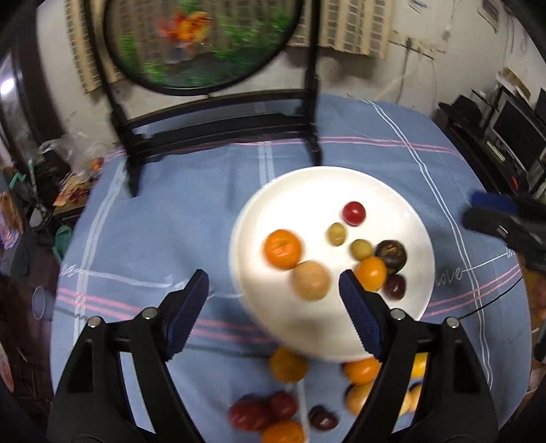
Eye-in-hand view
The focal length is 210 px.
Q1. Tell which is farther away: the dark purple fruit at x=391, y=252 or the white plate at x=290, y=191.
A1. The white plate.

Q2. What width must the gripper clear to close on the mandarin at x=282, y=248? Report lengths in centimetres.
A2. Approximately 4.3 cm.

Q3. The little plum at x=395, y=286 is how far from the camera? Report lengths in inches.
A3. Approximately 7.8 in.

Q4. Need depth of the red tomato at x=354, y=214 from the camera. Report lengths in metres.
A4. Approximately 0.256 m.

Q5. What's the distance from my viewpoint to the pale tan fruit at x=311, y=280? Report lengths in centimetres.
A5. Approximately 20.2 cm.

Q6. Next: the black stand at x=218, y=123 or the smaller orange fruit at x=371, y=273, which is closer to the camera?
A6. The smaller orange fruit.

